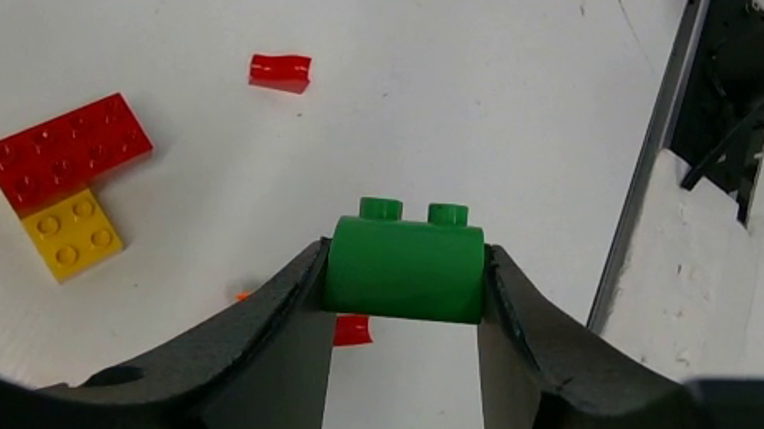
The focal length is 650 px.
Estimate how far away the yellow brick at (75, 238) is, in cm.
29.7
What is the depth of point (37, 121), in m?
0.321
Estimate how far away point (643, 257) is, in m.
0.472
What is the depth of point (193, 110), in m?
0.357
